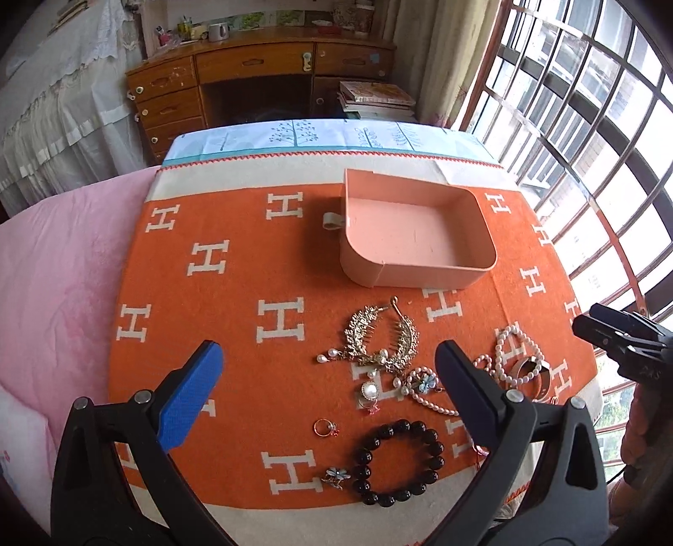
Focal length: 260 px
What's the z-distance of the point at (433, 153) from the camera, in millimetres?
426 millimetres, roughly.
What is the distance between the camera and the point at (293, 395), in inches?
It's about 8.3 inches away.
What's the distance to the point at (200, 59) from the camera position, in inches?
Close to 27.7 inches.
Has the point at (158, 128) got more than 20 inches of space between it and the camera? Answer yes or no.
Yes.
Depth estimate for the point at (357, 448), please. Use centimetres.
18.7 centimetres or so.
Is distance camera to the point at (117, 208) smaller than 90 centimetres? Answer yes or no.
Yes.
